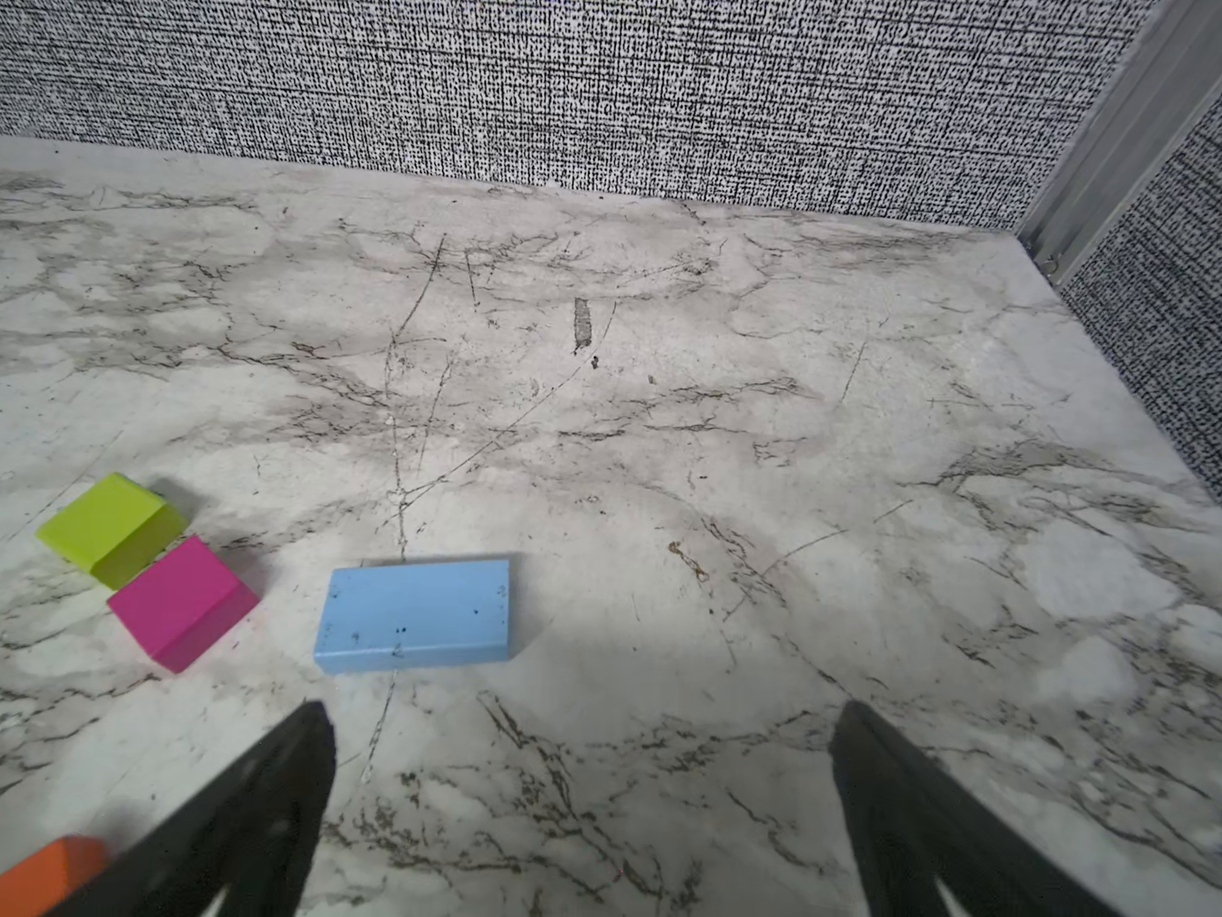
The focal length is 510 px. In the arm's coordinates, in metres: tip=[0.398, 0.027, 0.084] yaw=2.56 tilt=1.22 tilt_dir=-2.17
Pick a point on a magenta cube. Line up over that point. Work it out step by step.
Magenta cube: pixel (180, 598)
Where the gripper would land: (572, 811)
Error right in the image: about -0.129 m
Error up in the image: about 0.052 m
Image right, in the arm's axes = (cos(yaw), sin(yaw)) = (cos(2.56), sin(2.56)) = (-0.836, 0.549)
Image up, in the arm's axes = (-sin(yaw), cos(yaw)) = (-0.549, -0.836)
Move = error right * image right + error up * image up = -0.129 * (-0.836, 0.549) + 0.052 * (-0.549, -0.836) = (0.079, -0.114) m
Target = tip + move = (0.398, 0.027) + (0.079, -0.114) = (0.477, -0.087) m
Distance to move = sqrt(0.079^2 + (-0.114)^2) = 0.139 m
Already lined up (within 0.02 m)? 0.139 >= 0.02, so no
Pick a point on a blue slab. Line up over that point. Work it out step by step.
Blue slab: pixel (413, 616)
Where the gripper would land: (572, 811)
Error right in the image: about -0.052 m
Error up in the image: about 0.047 m
Image right, in the arm's axes = (cos(yaw), sin(yaw)) = (cos(2.56), sin(2.56)) = (-0.836, 0.549)
Image up, in the arm's axes = (-sin(yaw), cos(yaw)) = (-0.549, -0.836)
Move = error right * image right + error up * image up = -0.052 * (-0.836, 0.549) + 0.047 * (-0.549, -0.836) = (0.018, -0.068) m
Target = tip + move = (0.398, 0.027) + (0.018, -0.068) = (0.416, -0.041) m
Distance to move = sqrt(0.018^2 + (-0.068)^2) = 0.070 m
Already lined up (within 0.02 m)? 0.070 >= 0.02, so no
